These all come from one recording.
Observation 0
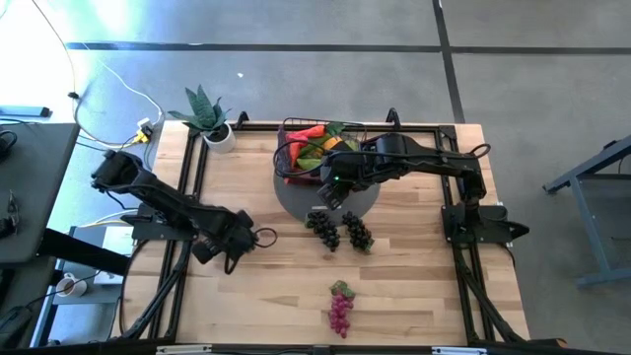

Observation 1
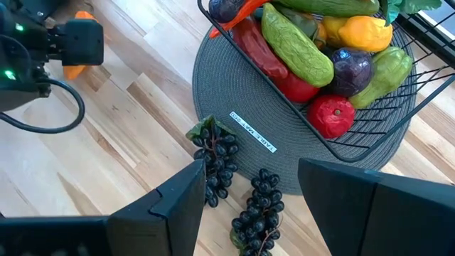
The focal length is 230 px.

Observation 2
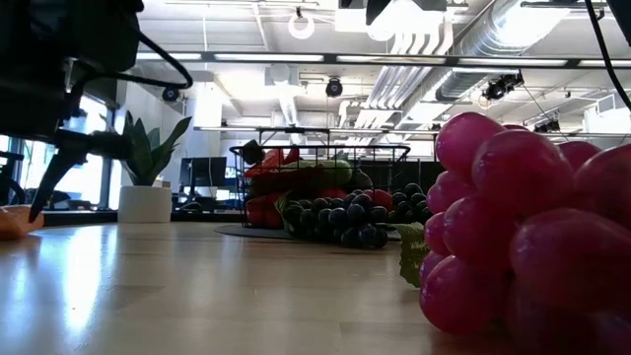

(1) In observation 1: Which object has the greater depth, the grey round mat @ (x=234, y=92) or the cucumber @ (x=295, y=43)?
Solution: the grey round mat
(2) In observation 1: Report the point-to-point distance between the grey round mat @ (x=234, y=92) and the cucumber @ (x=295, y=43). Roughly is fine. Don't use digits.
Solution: one hundred forty-four millimetres
